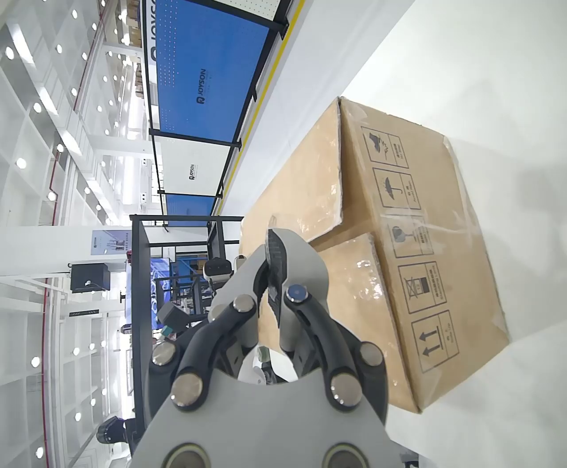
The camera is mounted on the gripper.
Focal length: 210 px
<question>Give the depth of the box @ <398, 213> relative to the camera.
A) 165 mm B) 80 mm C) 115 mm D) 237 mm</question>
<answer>A)</answer>
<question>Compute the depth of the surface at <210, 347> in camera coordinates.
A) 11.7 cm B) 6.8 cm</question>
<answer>B)</answer>
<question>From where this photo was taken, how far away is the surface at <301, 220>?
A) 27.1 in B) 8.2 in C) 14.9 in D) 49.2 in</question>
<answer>B)</answer>
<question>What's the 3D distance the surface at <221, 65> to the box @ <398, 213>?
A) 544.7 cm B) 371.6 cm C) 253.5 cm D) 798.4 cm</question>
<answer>C)</answer>
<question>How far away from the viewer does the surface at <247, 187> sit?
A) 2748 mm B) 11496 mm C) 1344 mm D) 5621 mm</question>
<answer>A)</answer>
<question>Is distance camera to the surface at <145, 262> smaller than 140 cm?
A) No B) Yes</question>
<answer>B)</answer>
